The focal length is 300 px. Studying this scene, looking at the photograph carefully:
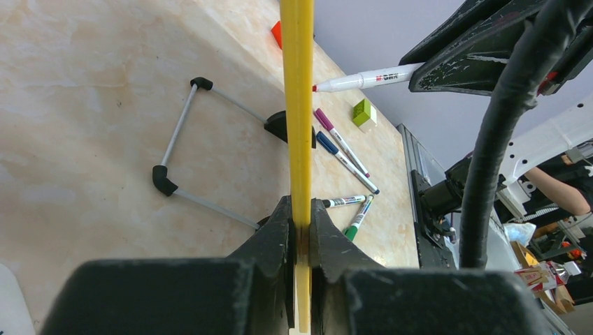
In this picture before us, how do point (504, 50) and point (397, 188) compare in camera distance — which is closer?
point (504, 50)

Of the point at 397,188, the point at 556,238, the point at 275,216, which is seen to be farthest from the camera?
the point at 556,238

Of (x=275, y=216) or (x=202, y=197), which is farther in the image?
(x=202, y=197)

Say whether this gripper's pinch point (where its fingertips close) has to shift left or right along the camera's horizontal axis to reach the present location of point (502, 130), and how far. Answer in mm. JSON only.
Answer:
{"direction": "right", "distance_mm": 56}

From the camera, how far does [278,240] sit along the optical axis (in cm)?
9.1

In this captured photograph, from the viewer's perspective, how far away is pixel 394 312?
0.04 metres

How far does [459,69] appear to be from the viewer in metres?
0.19

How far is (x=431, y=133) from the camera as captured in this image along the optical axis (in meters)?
0.87

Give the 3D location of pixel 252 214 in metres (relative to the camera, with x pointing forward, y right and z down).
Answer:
(0.288, -0.046, 0.045)

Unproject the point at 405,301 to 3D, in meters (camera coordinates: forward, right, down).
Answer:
(0.035, 0.012, 0.016)

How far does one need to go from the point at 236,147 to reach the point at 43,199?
0.17 meters

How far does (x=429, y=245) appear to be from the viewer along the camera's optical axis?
0.54m

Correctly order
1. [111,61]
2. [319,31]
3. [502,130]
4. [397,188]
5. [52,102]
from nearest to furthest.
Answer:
[502,130]
[52,102]
[111,61]
[397,188]
[319,31]

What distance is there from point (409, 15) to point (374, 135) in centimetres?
30.5

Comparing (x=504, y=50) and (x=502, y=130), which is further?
(x=504, y=50)

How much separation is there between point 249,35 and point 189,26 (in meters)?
0.12

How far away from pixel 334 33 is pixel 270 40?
0.27m

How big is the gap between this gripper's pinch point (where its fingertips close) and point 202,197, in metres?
0.14

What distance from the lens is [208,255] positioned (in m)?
0.23

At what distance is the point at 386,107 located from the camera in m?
0.85

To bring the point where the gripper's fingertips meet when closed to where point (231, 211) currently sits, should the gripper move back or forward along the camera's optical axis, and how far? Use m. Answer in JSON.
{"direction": "forward", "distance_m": 0.120}

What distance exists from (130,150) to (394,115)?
0.76 meters

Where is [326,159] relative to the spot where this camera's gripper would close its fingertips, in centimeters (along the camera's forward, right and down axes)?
(29.9, 3.6, -3.1)

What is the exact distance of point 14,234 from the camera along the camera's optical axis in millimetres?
160

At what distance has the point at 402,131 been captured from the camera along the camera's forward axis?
836 millimetres

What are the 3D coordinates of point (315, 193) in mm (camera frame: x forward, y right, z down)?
(380, 18, 33)

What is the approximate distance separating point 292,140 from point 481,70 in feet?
0.58
